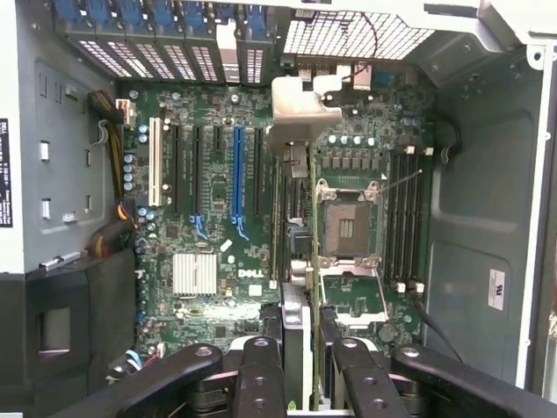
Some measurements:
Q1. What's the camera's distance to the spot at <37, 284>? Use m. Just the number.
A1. 0.213

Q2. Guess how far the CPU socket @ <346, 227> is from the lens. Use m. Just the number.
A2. 0.365

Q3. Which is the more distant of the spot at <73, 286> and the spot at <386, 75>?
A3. spot at <386, 75>

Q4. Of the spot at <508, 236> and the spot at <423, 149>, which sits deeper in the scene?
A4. spot at <423, 149>

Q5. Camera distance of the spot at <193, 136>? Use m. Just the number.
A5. 0.347

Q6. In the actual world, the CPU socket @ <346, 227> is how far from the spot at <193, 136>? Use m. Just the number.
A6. 0.183

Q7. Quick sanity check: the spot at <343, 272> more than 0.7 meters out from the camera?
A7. Nope.

